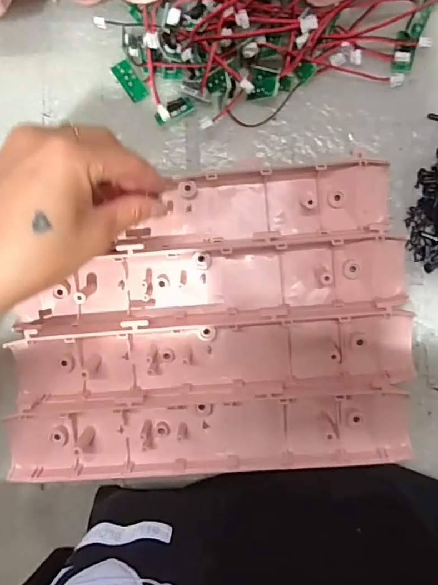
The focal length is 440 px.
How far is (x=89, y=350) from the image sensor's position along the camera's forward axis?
32.5 centimetres

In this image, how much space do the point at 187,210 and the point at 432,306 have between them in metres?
0.19

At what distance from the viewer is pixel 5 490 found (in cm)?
121.8

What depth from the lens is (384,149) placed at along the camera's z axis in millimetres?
315

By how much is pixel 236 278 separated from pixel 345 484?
161 mm

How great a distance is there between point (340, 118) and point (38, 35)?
240mm

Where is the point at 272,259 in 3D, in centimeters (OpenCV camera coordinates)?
(3.8, -2.4, 31.7)

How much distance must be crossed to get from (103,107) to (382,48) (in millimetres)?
209

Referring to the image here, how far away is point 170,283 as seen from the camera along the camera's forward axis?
322 mm

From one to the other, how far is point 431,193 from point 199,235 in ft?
0.54

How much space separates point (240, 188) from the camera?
317 mm

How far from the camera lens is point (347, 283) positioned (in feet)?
1.04

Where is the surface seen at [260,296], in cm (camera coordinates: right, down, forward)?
(3.0, 0.3, 31.8)

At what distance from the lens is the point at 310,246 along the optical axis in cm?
29.5

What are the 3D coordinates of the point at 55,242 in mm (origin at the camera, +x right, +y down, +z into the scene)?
(-78, -24, 211)

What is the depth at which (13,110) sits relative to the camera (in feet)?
1.10

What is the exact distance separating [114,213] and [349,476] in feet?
0.78

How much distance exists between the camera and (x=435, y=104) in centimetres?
31.0
